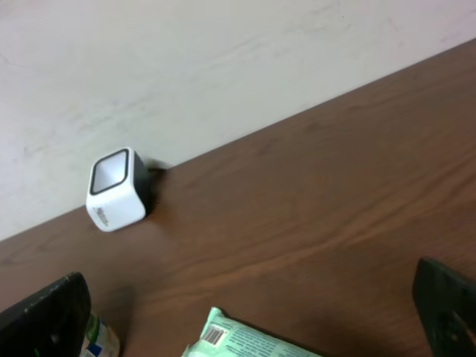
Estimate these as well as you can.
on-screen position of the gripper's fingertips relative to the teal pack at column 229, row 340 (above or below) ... above
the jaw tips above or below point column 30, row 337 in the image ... above
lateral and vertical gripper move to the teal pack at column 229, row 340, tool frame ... left: 11 mm and down: 148 mm
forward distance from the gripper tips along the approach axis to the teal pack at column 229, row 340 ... 102 mm
